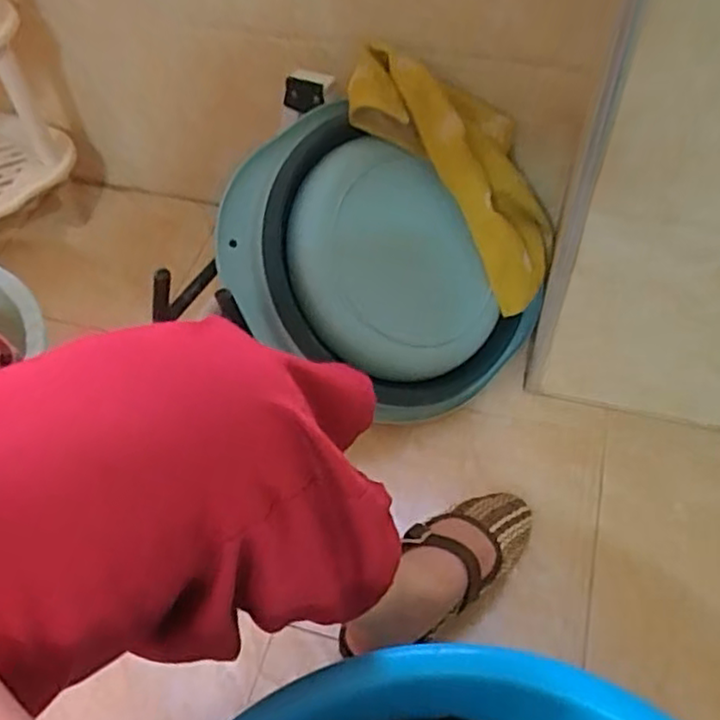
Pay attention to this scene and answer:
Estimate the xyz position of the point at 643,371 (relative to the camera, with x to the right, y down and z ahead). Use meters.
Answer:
(0.321, 0.013, 0.767)

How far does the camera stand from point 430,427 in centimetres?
80.5

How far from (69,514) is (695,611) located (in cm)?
63.0

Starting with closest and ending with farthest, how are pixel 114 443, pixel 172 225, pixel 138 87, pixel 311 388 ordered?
pixel 114 443
pixel 311 388
pixel 138 87
pixel 172 225

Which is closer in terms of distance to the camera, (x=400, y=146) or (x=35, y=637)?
(x=35, y=637)

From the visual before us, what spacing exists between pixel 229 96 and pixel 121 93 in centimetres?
16.4

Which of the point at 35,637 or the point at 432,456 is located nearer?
the point at 35,637

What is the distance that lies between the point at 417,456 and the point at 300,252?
0.266 m

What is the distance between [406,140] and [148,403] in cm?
54.4

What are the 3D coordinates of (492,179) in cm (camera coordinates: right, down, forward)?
(15.0, -20.4, 76.7)

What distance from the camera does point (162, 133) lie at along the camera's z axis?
1000mm

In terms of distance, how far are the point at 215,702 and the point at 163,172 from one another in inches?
29.56

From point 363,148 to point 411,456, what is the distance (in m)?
0.351

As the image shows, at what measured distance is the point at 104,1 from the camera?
0.854m

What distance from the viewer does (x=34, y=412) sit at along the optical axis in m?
0.288

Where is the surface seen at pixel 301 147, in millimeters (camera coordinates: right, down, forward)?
(-64, -230, 733)

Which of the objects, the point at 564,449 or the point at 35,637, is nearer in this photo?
the point at 35,637

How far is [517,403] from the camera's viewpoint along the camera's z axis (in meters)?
0.827

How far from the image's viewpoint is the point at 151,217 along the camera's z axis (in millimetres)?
1060

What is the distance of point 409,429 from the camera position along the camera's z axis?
2.630 feet

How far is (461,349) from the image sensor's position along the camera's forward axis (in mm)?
788

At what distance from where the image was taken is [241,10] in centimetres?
79.6

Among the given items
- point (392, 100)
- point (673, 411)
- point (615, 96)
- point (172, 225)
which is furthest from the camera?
point (172, 225)
